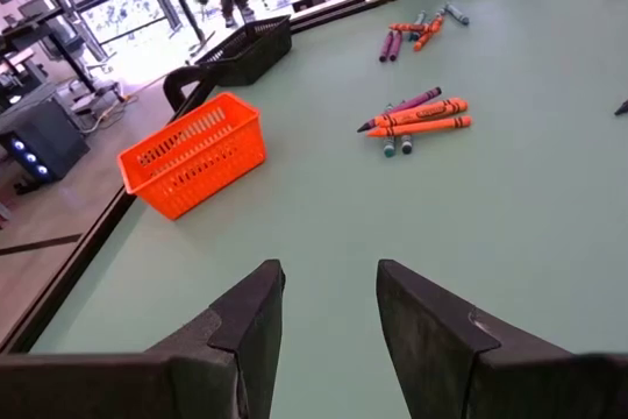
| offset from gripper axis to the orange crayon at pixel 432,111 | right by 4.8 inches, then up by 1.0 inches |
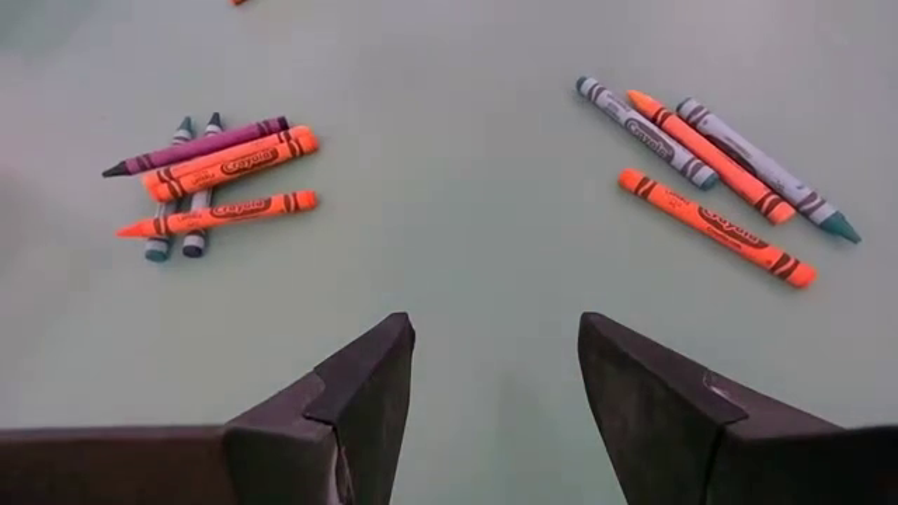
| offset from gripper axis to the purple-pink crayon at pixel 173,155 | left by 6.1 inches, then up by 1.0 inches |
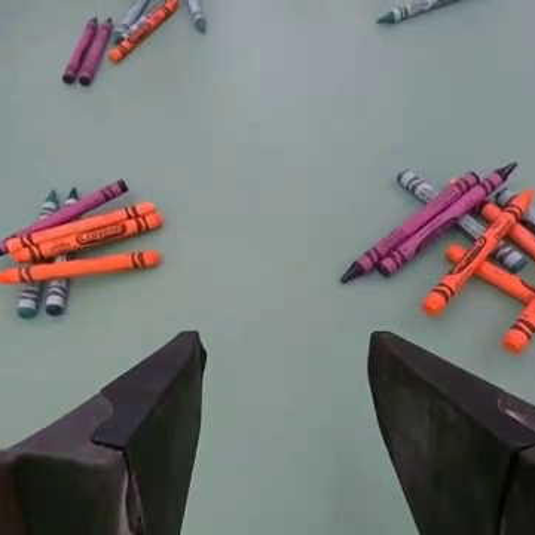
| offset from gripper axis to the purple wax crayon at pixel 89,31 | left by 5.6 inches, then up by 4.3 inches |
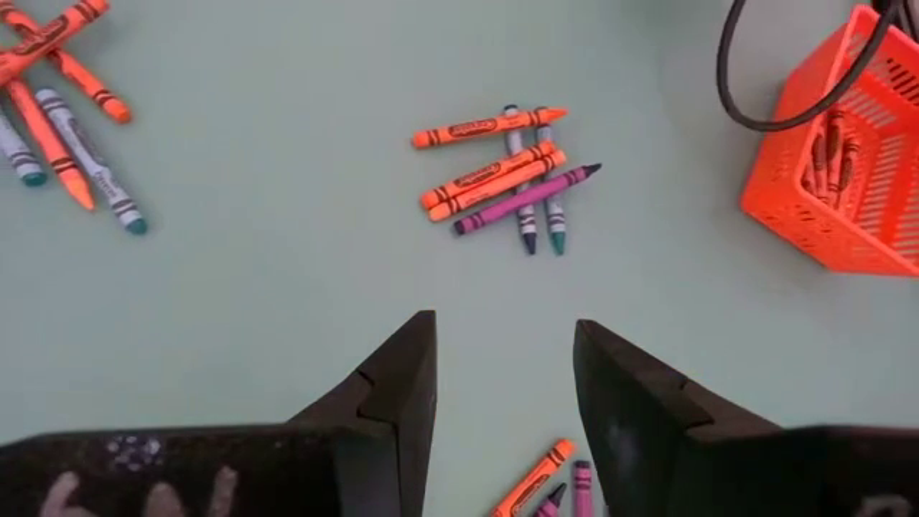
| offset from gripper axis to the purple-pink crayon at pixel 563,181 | right by 1.8 inches, then up by 0.2 inches |
